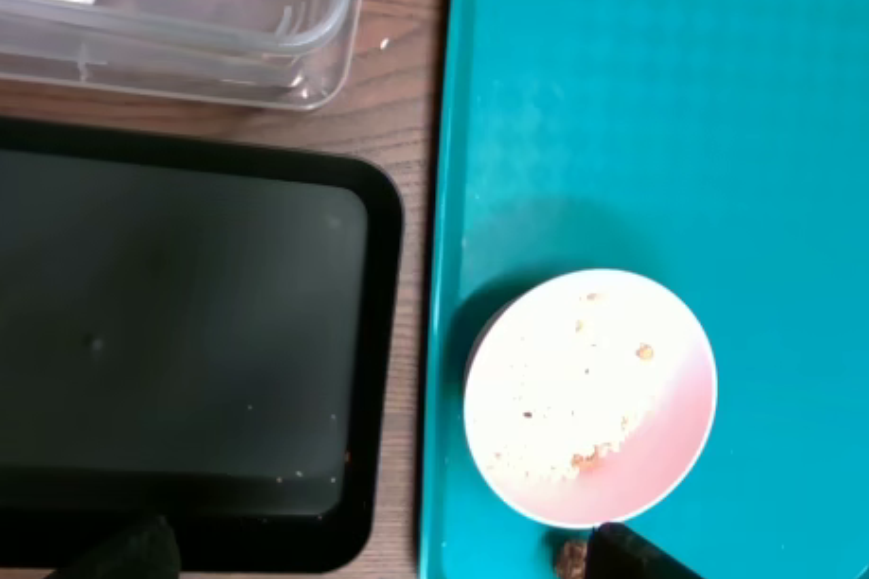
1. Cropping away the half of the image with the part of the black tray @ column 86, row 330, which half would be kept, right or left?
Right.
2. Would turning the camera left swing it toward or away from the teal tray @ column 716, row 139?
Away from.
